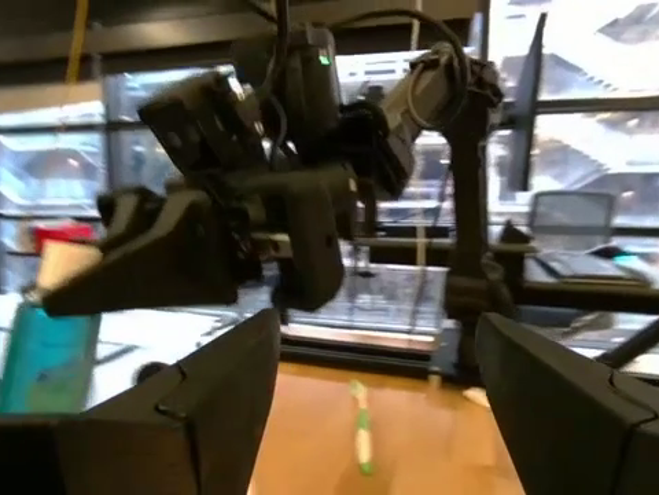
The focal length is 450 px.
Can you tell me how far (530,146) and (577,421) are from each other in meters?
1.015

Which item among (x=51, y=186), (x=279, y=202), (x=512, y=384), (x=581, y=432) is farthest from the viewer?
(x=51, y=186)

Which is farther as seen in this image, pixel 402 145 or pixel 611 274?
pixel 611 274

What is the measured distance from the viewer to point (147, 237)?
20.9cm

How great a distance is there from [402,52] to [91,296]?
131.18 inches

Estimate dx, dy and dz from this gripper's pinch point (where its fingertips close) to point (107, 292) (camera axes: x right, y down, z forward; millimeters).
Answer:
(-109, -1, 86)

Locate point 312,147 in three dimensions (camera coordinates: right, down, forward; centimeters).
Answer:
(-1.1, -6.6, 29.4)

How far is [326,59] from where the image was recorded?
0.921 feet

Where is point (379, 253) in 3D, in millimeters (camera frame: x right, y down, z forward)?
(133, 17, 1180)

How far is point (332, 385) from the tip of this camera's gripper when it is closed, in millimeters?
544

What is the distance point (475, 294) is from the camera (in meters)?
0.595

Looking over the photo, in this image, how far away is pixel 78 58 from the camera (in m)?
3.535

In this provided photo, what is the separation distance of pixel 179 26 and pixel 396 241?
3.075 metres

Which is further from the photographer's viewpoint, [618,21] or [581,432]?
[618,21]

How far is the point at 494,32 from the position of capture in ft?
9.876

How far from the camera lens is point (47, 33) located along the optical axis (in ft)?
11.876

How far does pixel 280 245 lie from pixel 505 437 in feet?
0.448

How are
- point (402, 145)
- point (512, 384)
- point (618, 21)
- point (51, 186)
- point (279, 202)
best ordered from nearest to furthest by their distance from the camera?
point (512, 384) < point (279, 202) < point (402, 145) < point (618, 21) < point (51, 186)

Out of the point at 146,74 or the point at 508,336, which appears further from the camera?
the point at 146,74

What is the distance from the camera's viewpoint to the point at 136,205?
0.808 feet

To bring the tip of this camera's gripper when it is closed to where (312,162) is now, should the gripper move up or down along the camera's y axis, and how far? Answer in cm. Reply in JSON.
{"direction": "up", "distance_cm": 7.8}

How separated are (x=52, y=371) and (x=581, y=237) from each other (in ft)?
9.234

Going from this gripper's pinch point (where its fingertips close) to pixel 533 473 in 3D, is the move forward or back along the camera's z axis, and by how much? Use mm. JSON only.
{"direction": "back", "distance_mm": 29}

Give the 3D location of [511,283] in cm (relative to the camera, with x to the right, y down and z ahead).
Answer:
(43.4, 8.7, 105.0)

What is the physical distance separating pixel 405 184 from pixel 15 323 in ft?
0.882

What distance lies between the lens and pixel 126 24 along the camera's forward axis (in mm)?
3482

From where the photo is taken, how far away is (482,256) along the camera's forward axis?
1.933ft
